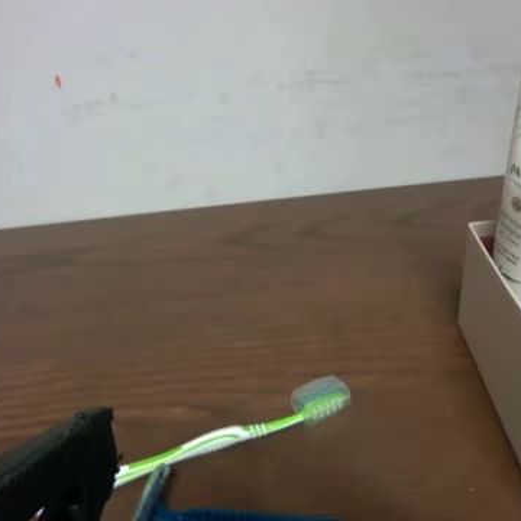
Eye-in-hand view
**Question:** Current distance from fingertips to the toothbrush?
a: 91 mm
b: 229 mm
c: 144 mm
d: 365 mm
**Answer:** b

